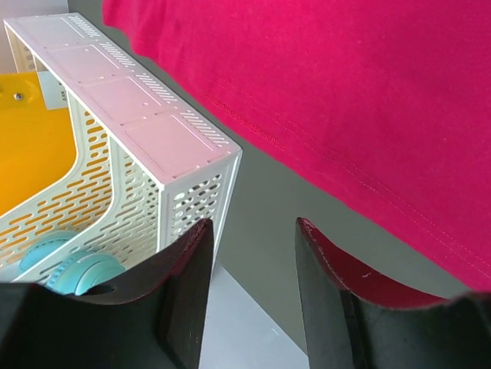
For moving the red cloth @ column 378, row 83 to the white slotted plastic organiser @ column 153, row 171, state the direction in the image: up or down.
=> Down.
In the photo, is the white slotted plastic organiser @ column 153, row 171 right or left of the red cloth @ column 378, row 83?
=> Left.
